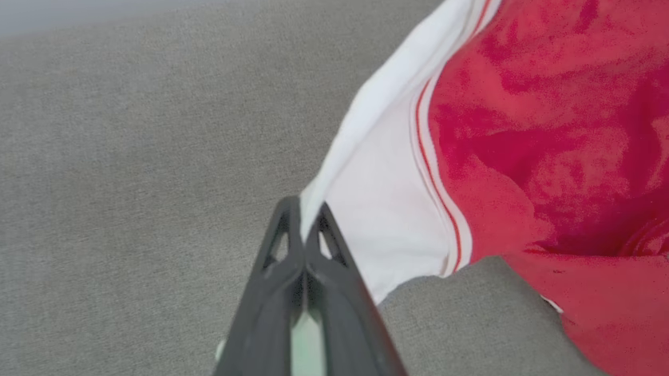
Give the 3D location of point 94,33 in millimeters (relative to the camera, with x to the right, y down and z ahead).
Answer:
(-211, -136, 317)

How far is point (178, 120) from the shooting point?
0.318 metres

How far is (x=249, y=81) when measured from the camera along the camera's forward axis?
0.336 meters

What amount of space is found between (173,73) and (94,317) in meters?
0.200

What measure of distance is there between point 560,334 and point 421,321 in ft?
0.372

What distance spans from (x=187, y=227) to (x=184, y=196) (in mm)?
24

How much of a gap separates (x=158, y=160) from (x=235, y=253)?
98 mm

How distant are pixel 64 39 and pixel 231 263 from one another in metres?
0.242

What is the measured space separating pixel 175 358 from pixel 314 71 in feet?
0.831

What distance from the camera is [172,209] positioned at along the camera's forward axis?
1.002 ft

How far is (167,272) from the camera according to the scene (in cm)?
29.4

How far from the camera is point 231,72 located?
0.334 metres

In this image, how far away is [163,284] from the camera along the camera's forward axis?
0.292 m

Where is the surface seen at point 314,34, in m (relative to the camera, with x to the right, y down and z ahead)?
(-0.018, -0.142, 0.351)

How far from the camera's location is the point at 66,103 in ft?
0.988

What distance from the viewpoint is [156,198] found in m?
0.304

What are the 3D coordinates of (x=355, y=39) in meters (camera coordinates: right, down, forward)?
(0.020, -0.138, 0.355)

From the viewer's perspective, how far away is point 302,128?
338mm
